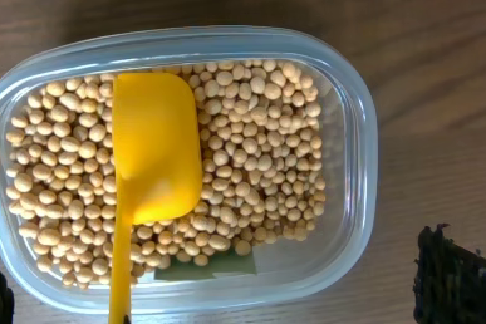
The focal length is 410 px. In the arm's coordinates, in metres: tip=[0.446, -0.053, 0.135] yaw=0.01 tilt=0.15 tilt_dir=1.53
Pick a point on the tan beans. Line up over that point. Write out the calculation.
Tan beans: pixel (253, 153)
Where the gripper would land: (197, 179)
Offset right in the picture ≈ 0.025 m
Offset up in the picture ≈ 0.002 m
Picture right, in the arm's axes = (cos(yaw), sin(yaw)) = (cos(0.01), sin(0.01)) = (1.000, 0.010)
Picture up, in the arm's axes = (-sin(yaw), cos(yaw)) = (-0.010, 1.000)
Move = offset right × picture right + offset up × picture up = 0.025 × (1.000, 0.010) + 0.002 × (-0.010, 1.000) = (0.025, 0.002) m
New position = tip + move = (0.446, -0.053) + (0.025, 0.002) = (0.471, -0.051) m
Distance to move = √(0.025² + 0.002²) = 0.025 m
Already lined up (within 0.02 m)? 0.025 ≥ 0.02, so no
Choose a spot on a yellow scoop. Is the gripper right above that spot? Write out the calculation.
Yellow scoop: pixel (155, 147)
Where the gripper would land: (197, 179)
Offset right in the picture ≈ -0.016 m
Offset up in the picture ≈ 0.013 m
Picture right, in the arm's axes = (cos(yaw), sin(yaw)) = (cos(0.01), sin(0.01)) = (1.000, 0.010)
Picture up, in the arm's axes = (-sin(yaw), cos(yaw)) = (-0.010, 1.000)
Move = offset right × picture right + offset up × picture up = -0.016 × (1.000, 0.010) + 0.013 × (-0.010, 1.000) = (-0.016, 0.013) m
New position = tip + move = (0.446, -0.053) + (-0.016, 0.013) = (0.430, -0.040) m
Distance to move = √((-0.016)² + 0.013²) = 0.021 m
Lined up (within 0.02 m)? 0.021 ≥ 0.02, so no
